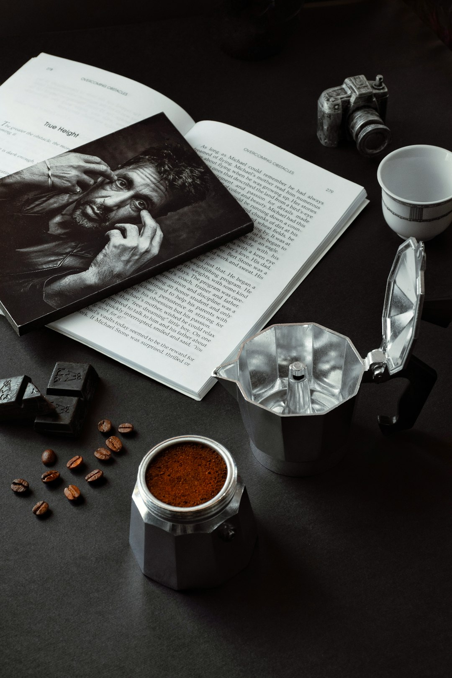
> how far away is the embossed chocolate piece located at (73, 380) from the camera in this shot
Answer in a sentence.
The estimated depth of the embossed chocolate piece located at (73, 380) from the camera is 0.584 meters.
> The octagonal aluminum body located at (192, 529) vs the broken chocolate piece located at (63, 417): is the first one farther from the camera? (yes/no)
No
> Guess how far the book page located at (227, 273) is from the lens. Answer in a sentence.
The camera depth at the book page located at (227, 273) is 0.656 meters.
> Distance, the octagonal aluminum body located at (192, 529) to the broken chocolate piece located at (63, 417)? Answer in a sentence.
The distance separating the octagonal aluminum body located at (192, 529) and the broken chocolate piece located at (63, 417) is roughly 0.128 meters.
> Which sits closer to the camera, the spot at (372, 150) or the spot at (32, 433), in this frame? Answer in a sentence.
Of the two, the spot at (372, 150) and the spot at (32, 433), the one nearest the camera is the spot at (32, 433).
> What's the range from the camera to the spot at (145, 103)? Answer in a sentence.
From where the picture was taken, the spot at (145, 103) is about 0.778 meters away.
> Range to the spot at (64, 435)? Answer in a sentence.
In camera coordinates, the spot at (64, 435) has a depth of 0.576 meters.
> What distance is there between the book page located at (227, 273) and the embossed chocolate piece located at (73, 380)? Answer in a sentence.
The distance from the book page located at (227, 273) to the embossed chocolate piece located at (73, 380) is 0.136 meters.
